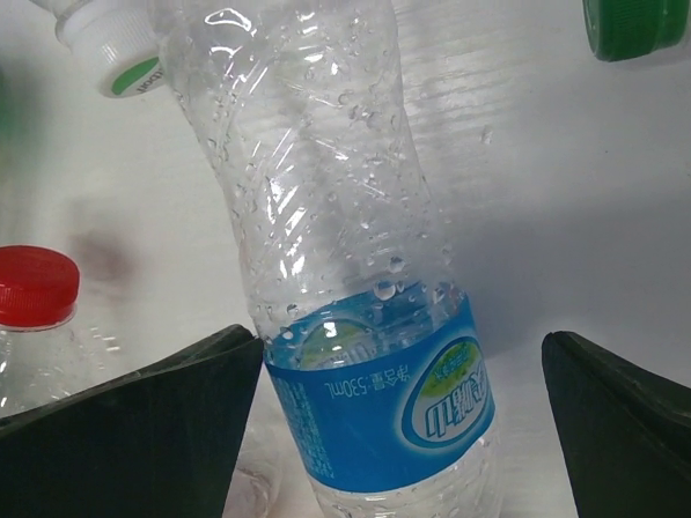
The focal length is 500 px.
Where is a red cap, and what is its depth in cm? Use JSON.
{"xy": [26, 286], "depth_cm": 17.1}
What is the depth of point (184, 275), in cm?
20.2
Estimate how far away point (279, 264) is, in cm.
13.1
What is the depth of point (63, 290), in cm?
18.0
